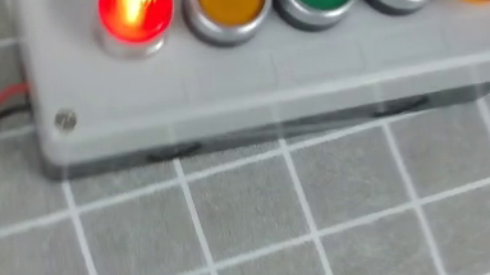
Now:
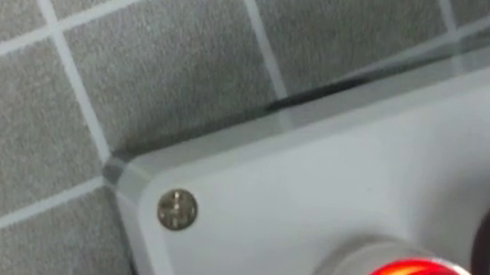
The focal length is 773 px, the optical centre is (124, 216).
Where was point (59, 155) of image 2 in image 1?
out of view
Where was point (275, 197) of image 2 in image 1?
out of view
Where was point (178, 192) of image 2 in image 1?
out of view
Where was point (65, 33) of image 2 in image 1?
out of view
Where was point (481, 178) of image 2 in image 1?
out of view
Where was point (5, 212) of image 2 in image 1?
out of view
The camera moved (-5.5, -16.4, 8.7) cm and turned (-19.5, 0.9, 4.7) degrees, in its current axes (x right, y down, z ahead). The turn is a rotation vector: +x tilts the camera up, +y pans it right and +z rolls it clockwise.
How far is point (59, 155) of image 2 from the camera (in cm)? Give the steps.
Match in image 1: out of view, so can't triangulate
Depth ≈ 19.2 cm
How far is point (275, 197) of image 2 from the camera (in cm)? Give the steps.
Match in image 1: out of view, so can't triangulate
Depth ≈ 13.1 cm
